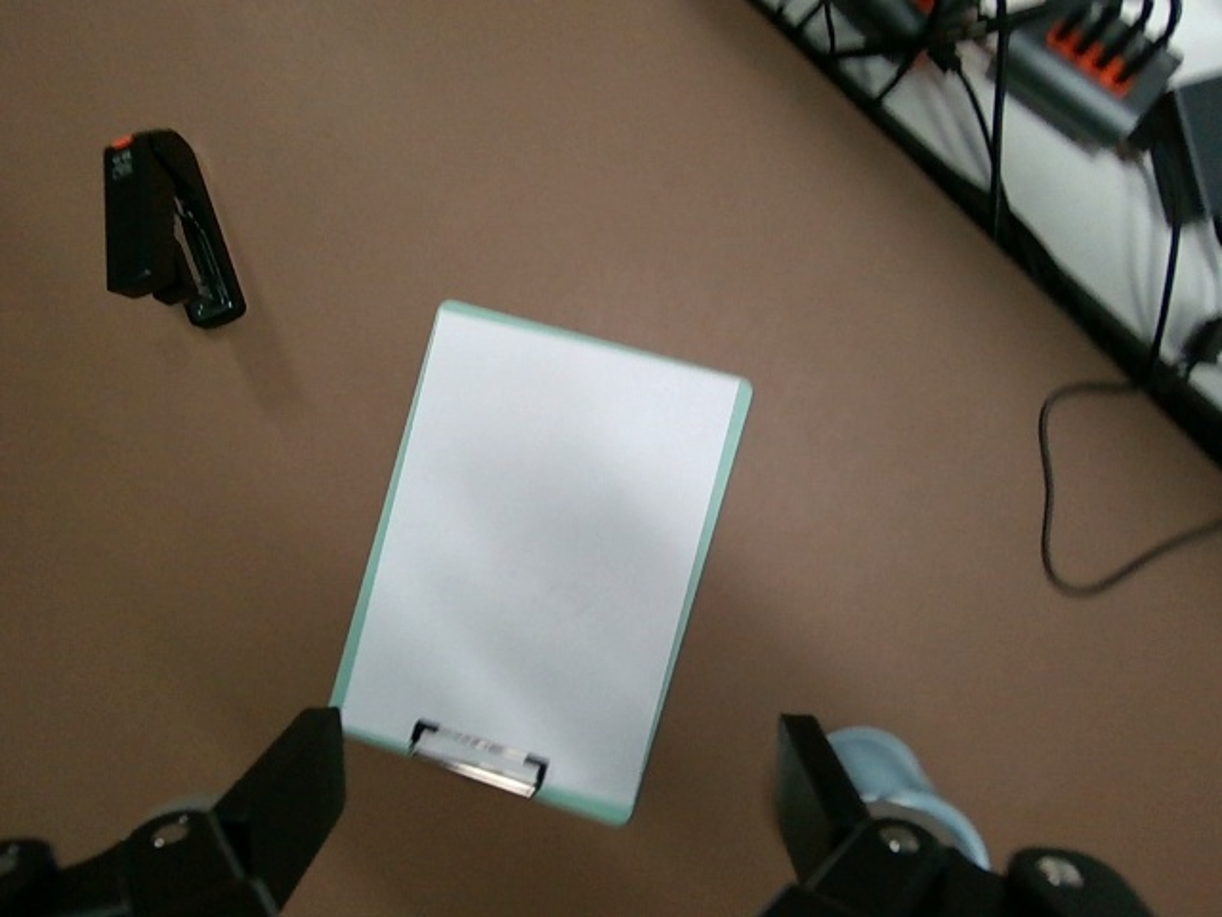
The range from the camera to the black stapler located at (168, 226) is 47.2 centimeters.
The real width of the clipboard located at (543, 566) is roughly 22.2 centimeters.
